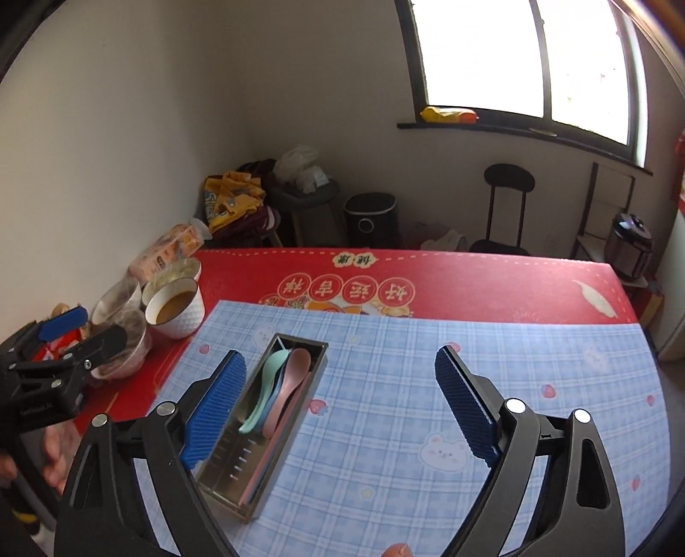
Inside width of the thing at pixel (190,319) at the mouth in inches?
5.5

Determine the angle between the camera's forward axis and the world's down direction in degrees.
51

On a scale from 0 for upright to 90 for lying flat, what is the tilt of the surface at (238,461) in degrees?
88

